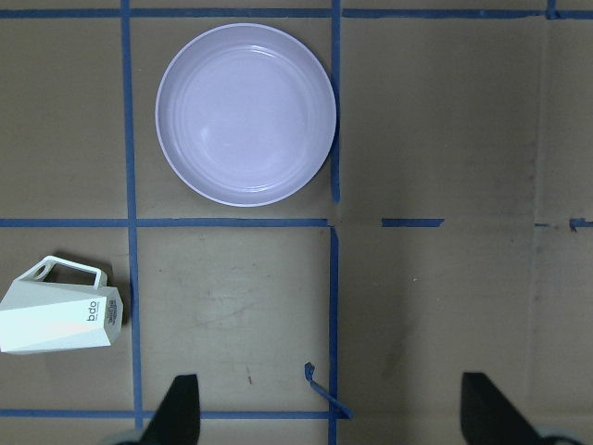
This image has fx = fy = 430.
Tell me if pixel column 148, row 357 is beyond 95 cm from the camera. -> No.
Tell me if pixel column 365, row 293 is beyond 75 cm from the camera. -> No.
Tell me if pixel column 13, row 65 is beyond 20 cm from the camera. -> Yes.
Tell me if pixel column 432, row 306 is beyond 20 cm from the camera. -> Yes.
